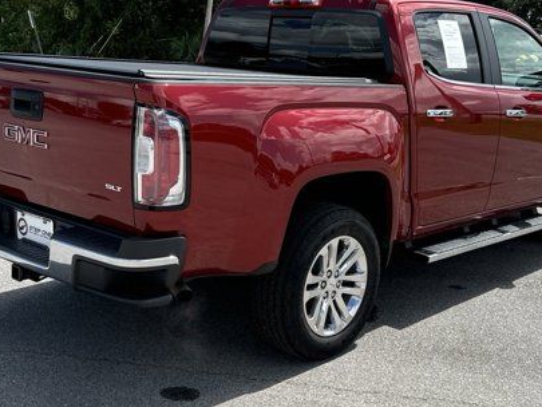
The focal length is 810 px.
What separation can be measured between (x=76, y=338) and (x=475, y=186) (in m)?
2.61

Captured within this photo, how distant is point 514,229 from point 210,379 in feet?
8.73

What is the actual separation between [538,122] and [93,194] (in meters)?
3.45

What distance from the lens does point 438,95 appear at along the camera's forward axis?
4.70 m

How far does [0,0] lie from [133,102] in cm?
4274

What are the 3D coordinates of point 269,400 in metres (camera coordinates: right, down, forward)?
(-0.01, 0.92, 3.77)

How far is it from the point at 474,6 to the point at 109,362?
329cm

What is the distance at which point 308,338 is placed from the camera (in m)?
4.09

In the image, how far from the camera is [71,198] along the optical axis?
12.1 ft

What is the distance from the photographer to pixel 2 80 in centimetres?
396

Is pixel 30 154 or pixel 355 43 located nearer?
pixel 30 154

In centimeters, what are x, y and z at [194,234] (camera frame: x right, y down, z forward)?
(-33, 14, 350)

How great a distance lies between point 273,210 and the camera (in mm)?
3749

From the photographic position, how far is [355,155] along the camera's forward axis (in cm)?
407

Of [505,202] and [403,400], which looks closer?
[403,400]

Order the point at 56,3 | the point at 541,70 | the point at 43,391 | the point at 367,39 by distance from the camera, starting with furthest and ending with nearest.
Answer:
the point at 56,3 → the point at 541,70 → the point at 367,39 → the point at 43,391

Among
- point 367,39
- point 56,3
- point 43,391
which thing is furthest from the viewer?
point 56,3

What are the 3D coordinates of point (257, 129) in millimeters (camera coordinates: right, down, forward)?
(-60, -333, 3621)

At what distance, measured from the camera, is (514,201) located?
18.5 ft

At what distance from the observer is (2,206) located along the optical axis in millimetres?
4092

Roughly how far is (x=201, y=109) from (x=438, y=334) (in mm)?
2170

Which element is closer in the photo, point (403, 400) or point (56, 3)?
point (403, 400)

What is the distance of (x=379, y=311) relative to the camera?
5116 millimetres
